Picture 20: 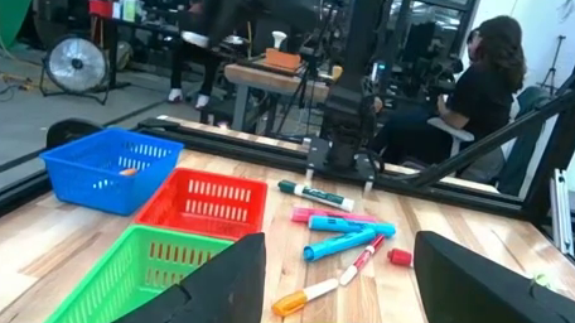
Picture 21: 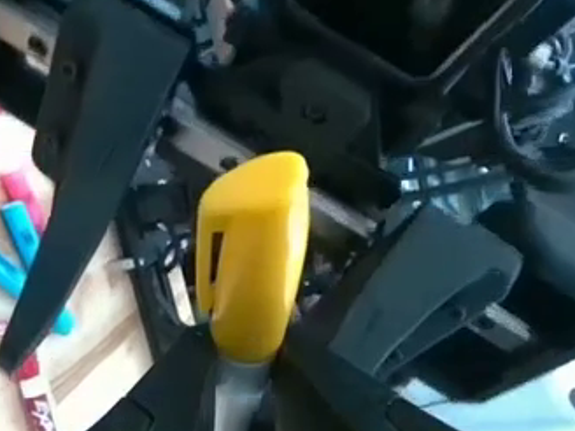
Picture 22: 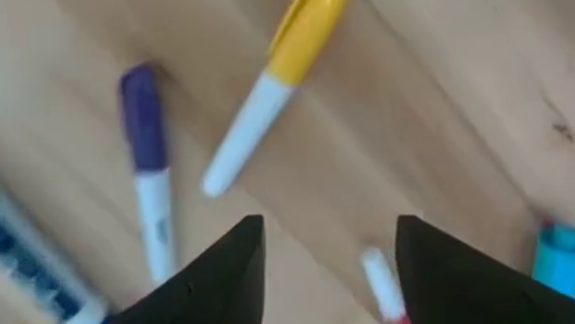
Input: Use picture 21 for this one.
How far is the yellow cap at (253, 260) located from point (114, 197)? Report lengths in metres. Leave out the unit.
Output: 0.04
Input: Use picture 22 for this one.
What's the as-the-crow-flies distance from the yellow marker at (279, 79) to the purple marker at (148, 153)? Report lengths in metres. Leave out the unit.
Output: 0.05
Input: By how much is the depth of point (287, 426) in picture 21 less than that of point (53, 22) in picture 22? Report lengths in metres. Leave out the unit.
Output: 0.07
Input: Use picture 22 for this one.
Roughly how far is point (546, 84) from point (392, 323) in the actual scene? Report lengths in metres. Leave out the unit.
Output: 0.11
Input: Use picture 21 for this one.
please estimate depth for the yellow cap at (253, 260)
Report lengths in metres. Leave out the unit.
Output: 0.09
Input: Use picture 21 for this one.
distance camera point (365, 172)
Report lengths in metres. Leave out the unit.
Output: 0.15
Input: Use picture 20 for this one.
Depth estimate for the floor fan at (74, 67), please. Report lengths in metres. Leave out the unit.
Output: 3.66
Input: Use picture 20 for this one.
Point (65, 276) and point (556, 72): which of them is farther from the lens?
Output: point (556, 72)
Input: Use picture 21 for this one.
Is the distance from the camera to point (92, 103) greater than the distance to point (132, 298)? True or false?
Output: false
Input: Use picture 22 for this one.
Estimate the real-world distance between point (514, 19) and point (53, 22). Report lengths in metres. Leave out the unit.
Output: 0.15
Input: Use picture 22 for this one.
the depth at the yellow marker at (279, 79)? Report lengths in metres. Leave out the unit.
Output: 0.15
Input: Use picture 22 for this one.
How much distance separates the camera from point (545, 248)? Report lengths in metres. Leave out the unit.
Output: 0.18
